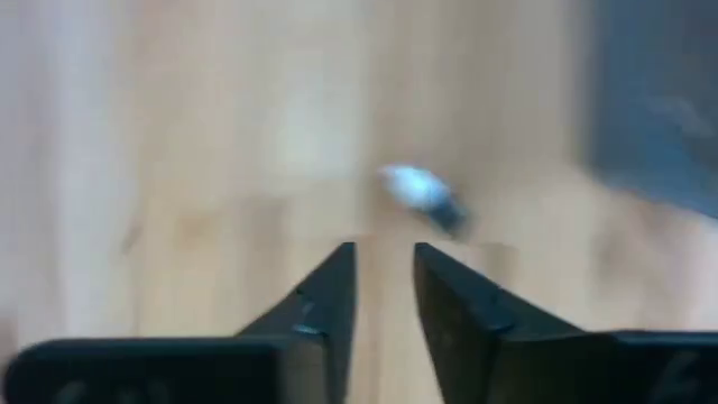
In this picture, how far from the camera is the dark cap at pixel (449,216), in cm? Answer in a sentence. The dark cap at pixel (449,216) sits about 20.6 cm away.
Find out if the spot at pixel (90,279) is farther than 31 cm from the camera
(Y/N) N
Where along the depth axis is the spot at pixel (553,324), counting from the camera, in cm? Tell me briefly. 6.2 cm from the camera.
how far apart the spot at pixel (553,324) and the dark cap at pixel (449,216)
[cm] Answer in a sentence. I'd say 14.6 cm.
